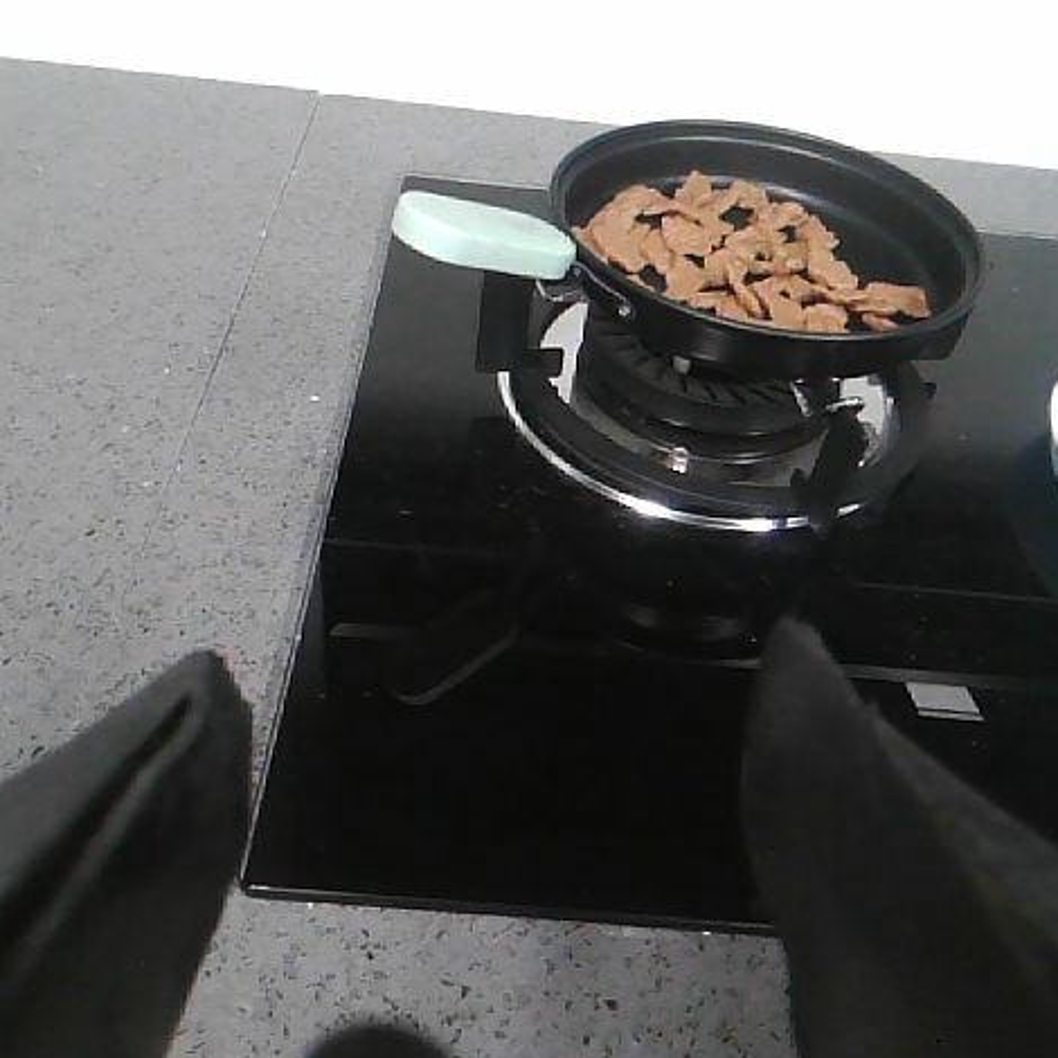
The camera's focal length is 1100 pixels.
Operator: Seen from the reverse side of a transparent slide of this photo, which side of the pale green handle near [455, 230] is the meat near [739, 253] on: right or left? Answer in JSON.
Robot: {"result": "left"}
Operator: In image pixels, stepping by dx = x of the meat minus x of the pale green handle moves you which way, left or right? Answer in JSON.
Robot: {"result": "right"}
